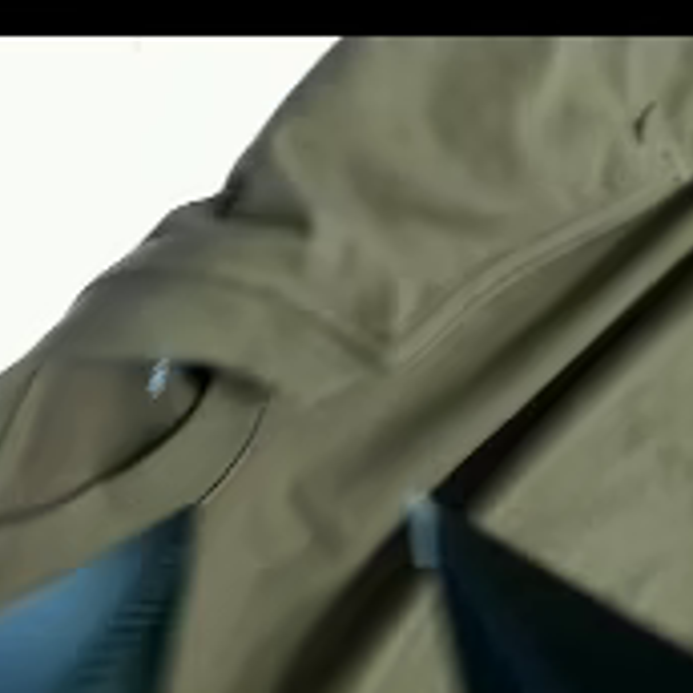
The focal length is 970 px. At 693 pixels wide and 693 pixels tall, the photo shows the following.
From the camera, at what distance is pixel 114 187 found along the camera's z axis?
26.0 cm

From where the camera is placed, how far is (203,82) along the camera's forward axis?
0.876 feet

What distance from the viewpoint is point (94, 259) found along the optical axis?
0.858 ft

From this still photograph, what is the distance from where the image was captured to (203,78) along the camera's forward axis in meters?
0.27

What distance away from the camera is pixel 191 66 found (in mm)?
264

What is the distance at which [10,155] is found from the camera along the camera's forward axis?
0.800ft

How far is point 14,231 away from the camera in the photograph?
9.79 inches

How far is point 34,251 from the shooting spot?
253 millimetres
